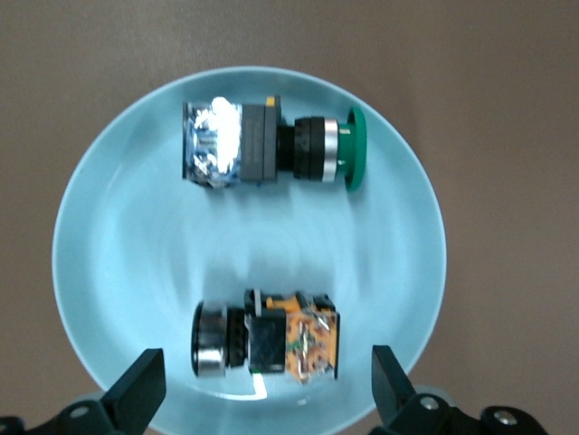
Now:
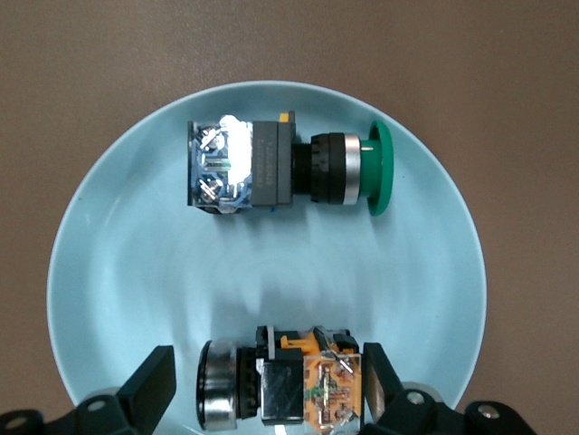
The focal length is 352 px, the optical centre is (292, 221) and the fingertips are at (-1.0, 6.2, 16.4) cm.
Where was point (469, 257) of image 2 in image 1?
[433, 232]
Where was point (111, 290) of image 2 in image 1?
[111, 256]
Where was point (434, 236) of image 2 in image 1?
[403, 212]
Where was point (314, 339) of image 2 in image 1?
[296, 300]
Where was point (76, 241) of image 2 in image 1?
[79, 211]
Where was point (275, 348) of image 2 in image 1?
[261, 307]
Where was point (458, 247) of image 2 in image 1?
[423, 223]
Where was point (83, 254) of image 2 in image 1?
[86, 223]
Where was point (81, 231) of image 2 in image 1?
[84, 202]
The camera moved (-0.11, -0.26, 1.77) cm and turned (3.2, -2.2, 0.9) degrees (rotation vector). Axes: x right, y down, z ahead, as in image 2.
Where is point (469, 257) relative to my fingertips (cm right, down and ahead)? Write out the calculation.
Match in image 1: (433, 232)
Lens distortion: small, but the shift is too small to rely on once the turn is undone
Depth ≈ 15.0 cm
Right of the camera = (x - centre x) × depth / focal length = (469 - 292) × 15.0 / 352 = 7.5 cm
Down from the camera = (y - centre y) × depth / focal length = (257 - 221) × 15.0 / 352 = 1.5 cm
From the fingertips = (right, down, depth) - fingertips = (7.5, 1.5, 15.0) - (-1.0, 6.2, 16.4) = (8.5, -4.7, -1.4) cm
Would the fingertips close on that exact spot? no
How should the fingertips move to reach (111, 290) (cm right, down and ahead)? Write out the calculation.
Match in image 1: (111, 256)
Lens distortion: small
Without the rotation = (111, 256) rotated by (-3.2, 2.2, -0.9) degrees = (127, 278)
Parallax in x = 127 - 111 = 16 px
Pixels from centre = 127 - 292 = -165 px
Depth = (focal length × move right - pixels from centre × move ahead) / parallax = (352 × (-0.11) - (-165) × 1.77) / 16 = (-38.72 - (-292.05)) / 16 = 253.33 / 16 = 15.8 cm
Right of the camera = (x - centre x) × depth / focal length = (111 - 292) × 15.8 / 352 = -8.1 cm
Down from the camera = (y - centre y) × depth / focal length = (290 - 221) × 15.8 / 352 = 3.1 cm
From the fingertips = (right, down, depth) - fingertips = (-8.1, 3.1, 15.8) - (-1.0, 6.2, 16.4) = (-7.1, -3.1, -0.6) cm
Would the fingertips close on that exact spot? no
